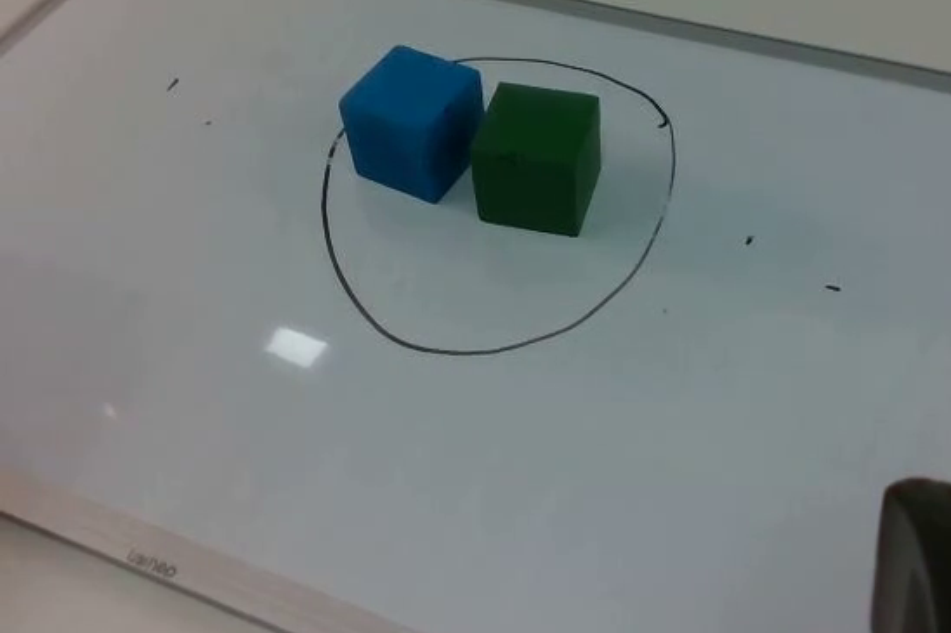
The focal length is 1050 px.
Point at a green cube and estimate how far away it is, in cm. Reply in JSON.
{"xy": [538, 141], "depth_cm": 47.0}
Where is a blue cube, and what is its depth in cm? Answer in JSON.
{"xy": [410, 115], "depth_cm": 48.7}
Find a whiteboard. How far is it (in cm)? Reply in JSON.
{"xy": [649, 479], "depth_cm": 41.5}
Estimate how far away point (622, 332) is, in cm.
46.3
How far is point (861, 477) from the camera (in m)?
0.412
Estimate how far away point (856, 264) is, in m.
0.484
